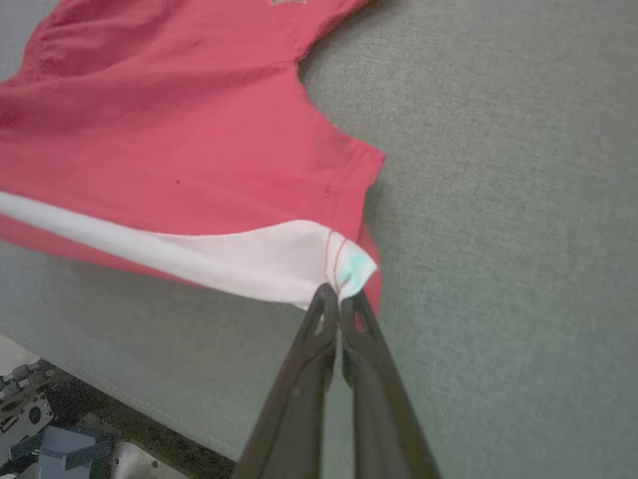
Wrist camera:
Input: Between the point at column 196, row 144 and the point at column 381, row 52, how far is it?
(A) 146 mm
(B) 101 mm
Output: A
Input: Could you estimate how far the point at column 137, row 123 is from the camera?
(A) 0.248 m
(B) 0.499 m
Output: A
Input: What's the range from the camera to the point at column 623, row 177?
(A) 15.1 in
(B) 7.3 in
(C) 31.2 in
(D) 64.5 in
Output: B
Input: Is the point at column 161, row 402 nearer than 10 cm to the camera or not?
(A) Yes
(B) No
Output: B
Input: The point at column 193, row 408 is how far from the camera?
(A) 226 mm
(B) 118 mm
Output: A
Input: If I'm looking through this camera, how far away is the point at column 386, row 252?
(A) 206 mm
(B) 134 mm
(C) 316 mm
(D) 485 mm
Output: A
